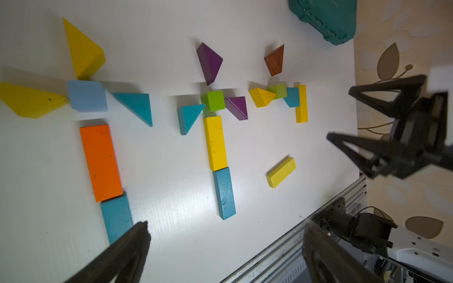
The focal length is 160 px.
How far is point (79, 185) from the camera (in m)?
0.20
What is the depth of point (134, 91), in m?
0.23
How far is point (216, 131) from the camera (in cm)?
28.1
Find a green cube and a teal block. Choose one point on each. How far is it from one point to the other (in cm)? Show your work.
Green cube: pixel (213, 98), depth ≈ 25.9 cm
Teal block: pixel (222, 178), depth ≈ 29.0 cm
Offset across the image ≈ 13.0 cm
Depth offset = 29.0 - 25.9 = 3.1 cm
Straight-line distance = √(offset across the image² + depth offset²) = √(13.0² + 3.1²) = 13.4 cm
